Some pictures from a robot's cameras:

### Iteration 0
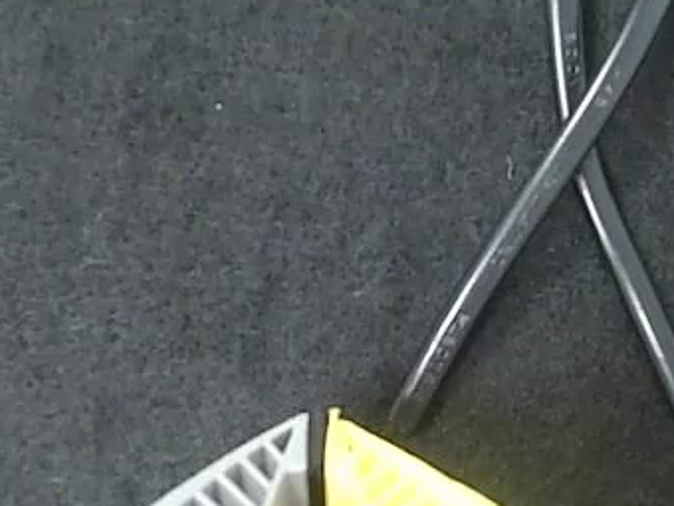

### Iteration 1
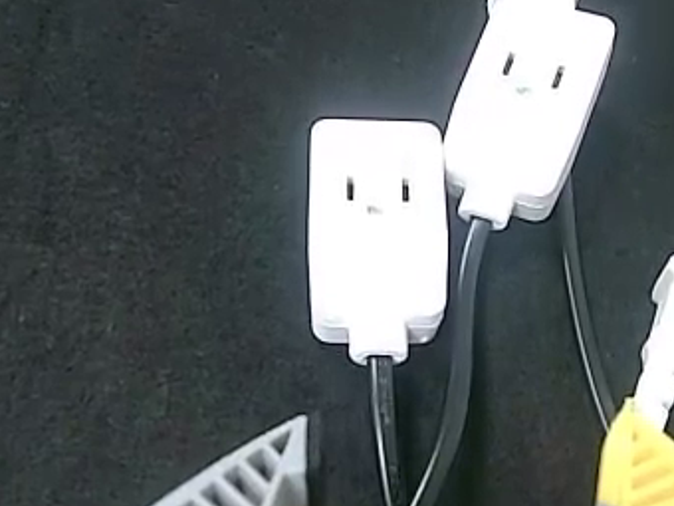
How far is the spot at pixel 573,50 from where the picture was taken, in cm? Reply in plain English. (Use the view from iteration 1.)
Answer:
The range from the camera to the spot at pixel 573,50 is 21 centimeters.
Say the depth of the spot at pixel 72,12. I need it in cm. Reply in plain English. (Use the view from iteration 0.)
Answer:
From where the picture was taken, the spot at pixel 72,12 is about 15 centimeters away.
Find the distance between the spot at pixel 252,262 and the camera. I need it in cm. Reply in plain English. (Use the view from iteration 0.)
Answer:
Measured from the camera, the spot at pixel 252,262 is 14 centimeters away.
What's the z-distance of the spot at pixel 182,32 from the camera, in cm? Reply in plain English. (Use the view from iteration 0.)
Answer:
The camera depth at the spot at pixel 182,32 is 15 centimeters.
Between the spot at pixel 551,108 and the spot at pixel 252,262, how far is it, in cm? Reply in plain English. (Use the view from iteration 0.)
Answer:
The estimated distance from the spot at pixel 551,108 to the spot at pixel 252,262 is 5 centimeters.
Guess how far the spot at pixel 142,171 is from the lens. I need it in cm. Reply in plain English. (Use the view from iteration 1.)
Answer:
The distance between the lens and the spot at pixel 142,171 is 22 centimeters.
